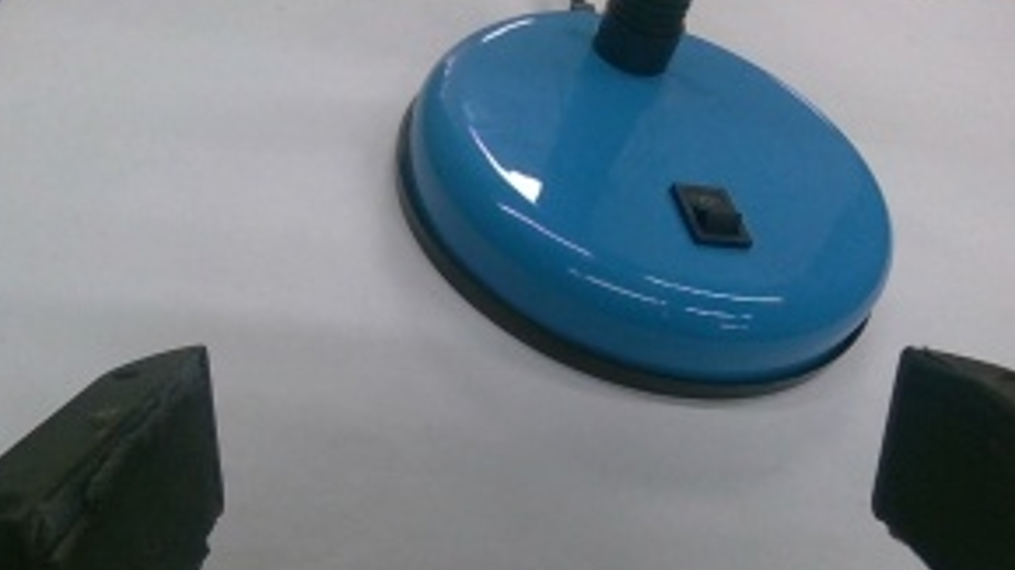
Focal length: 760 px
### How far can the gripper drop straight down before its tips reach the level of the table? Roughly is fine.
approximately 0.05 metres

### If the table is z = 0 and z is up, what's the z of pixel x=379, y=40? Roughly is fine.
approximately 0.00 metres

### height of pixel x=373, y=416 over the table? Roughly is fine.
approximately 0.00 metres

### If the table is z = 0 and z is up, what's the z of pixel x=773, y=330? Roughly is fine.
approximately 0.02 metres

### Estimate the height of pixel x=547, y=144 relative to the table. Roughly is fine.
approximately 0.02 metres

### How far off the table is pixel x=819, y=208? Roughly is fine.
approximately 0.02 metres

